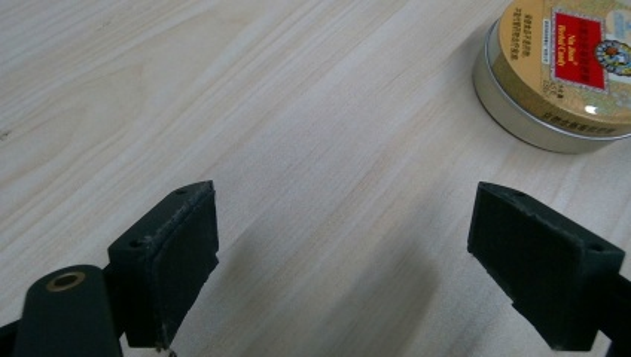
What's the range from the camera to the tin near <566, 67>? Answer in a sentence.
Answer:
The distance between the lens and the tin near <566, 67> is 12.2 cm.
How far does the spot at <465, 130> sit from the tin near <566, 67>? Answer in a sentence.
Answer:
The 3D distance between the tin near <566, 67> and the spot at <465, 130> comes to 4.1 cm.
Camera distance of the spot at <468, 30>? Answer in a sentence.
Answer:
The camera's distance to the spot at <468, 30> comes out to 16.1 cm.
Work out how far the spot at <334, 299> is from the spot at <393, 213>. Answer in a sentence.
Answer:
The distance of the spot at <334, 299> from the spot at <393, 213> is about 3.9 cm.
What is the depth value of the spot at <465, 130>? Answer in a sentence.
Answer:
The depth of the spot at <465, 130> is 13.7 cm.
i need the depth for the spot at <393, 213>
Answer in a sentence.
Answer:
Seen from the camera, the spot at <393, 213> lies at a depth of 12.2 cm.
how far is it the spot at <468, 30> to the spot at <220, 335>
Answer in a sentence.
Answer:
Taking depth into account, the spot at <468, 30> and the spot at <220, 335> are 17.4 cm apart.
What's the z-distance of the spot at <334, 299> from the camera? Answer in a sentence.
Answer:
The depth of the spot at <334, 299> is 11.0 cm.
